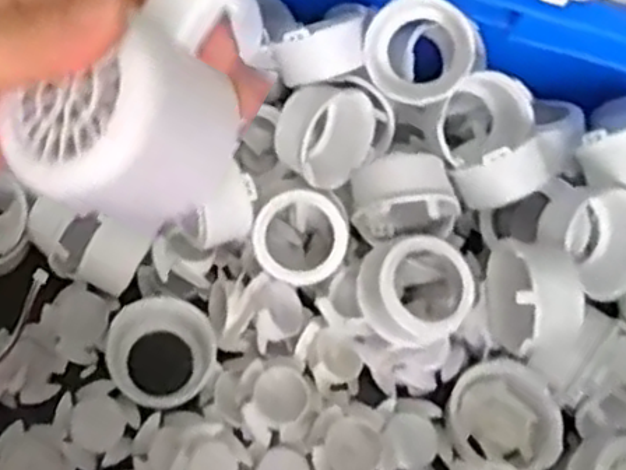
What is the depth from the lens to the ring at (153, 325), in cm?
43.7
